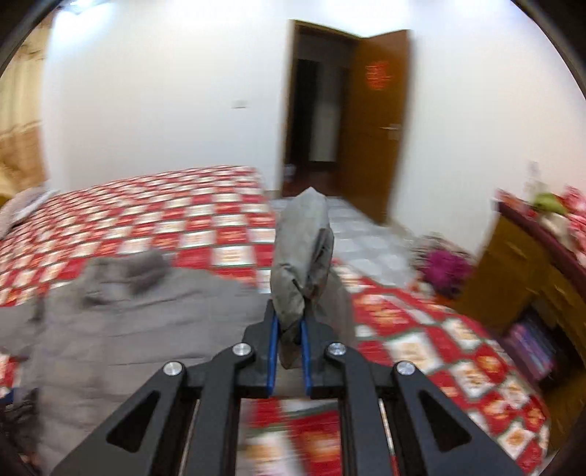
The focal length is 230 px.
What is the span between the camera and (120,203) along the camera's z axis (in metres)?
0.74

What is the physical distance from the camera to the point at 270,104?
1800mm

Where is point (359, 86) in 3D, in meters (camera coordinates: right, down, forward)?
(0.763, -1.706, 1.816)

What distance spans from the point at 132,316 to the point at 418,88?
2.18 m

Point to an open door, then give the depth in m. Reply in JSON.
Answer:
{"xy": [374, 125], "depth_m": 1.802}

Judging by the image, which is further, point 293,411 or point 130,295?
point 130,295

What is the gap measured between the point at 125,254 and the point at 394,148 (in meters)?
2.00

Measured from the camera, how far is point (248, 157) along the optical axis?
2023mm

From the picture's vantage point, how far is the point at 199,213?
0.67 metres

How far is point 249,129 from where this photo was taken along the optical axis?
1.88m

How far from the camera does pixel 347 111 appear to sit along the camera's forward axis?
213.5 cm

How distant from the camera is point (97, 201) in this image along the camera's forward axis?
0.77 metres

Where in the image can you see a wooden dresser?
(531, 278)

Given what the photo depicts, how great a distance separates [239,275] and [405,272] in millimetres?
1387

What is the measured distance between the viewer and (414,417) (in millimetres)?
43

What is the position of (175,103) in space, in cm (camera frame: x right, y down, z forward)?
(-97.6, -129.9, 151.1)

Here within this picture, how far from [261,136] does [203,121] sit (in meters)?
0.57

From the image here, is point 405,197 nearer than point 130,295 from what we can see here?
No
